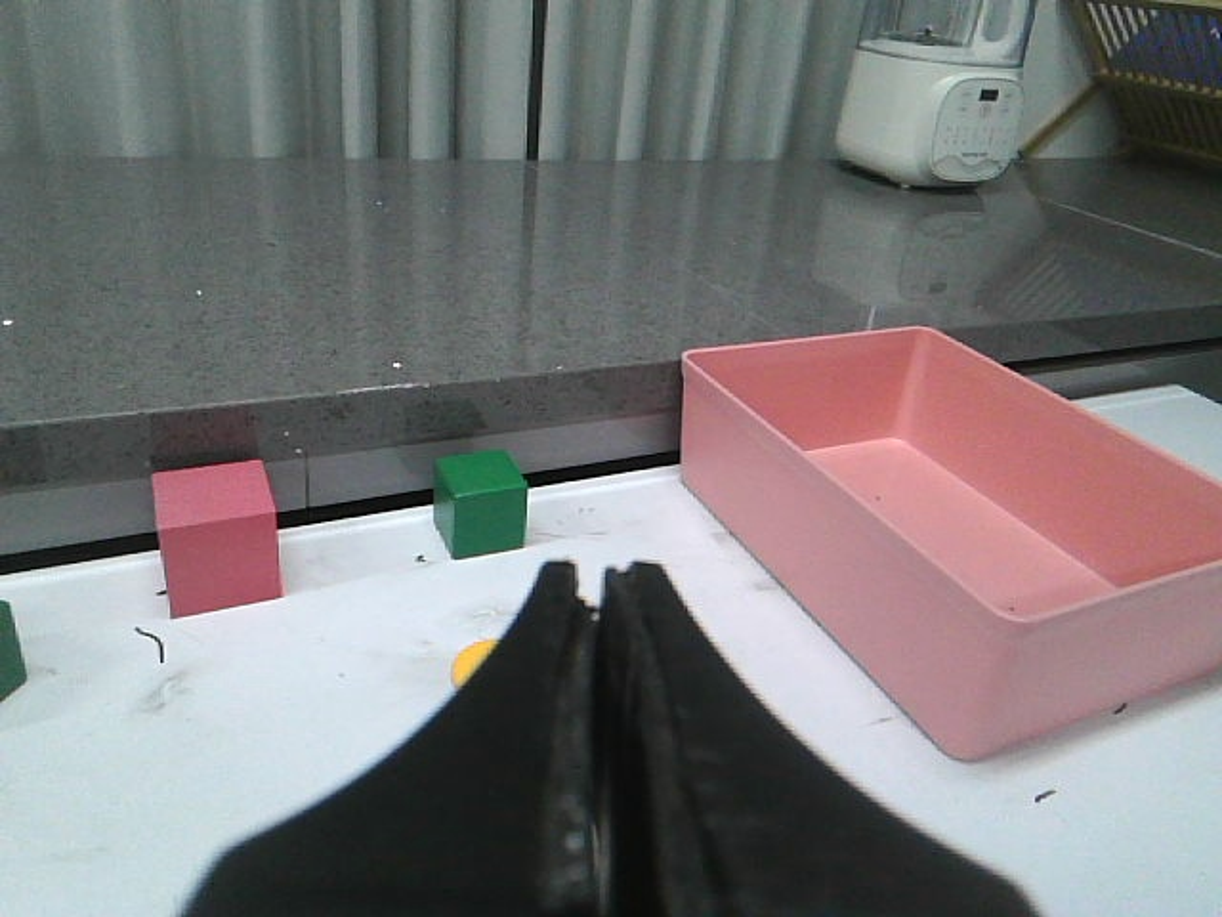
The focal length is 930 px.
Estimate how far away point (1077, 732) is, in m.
0.51
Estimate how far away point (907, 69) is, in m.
1.21
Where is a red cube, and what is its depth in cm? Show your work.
Location: (214, 507)
Opposite edges: (209, 467), (228, 606)
Size in pixels = √((228 − 209)² + (606 − 467)²) = 140 px
Physical size ≈ 7.9 cm
Distance = focal length × physical size / size in pixels = 930 × 7.9 / 140 = 52.5 cm
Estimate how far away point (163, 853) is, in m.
0.39
